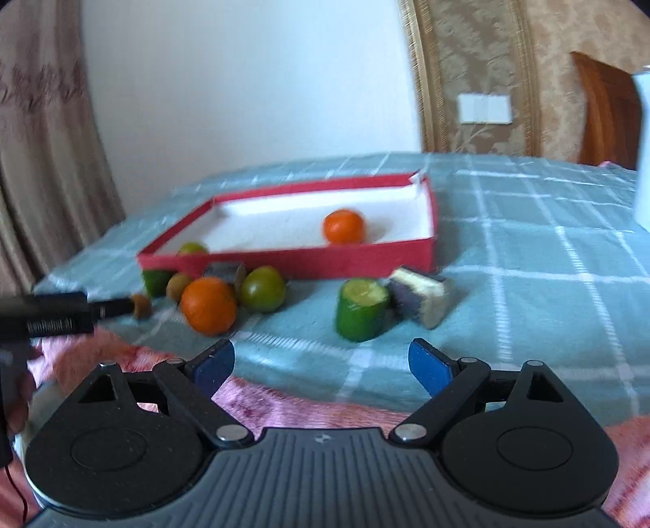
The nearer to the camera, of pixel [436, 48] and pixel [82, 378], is pixel [82, 378].
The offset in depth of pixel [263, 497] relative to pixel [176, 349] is -17.1 centimetres.
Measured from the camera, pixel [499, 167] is 48.1 centimetres away.
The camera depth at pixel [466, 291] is 20.9 centimetres.
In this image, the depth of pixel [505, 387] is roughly 7.6 centimetres.
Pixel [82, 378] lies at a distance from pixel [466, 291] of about 31.1 centimetres.
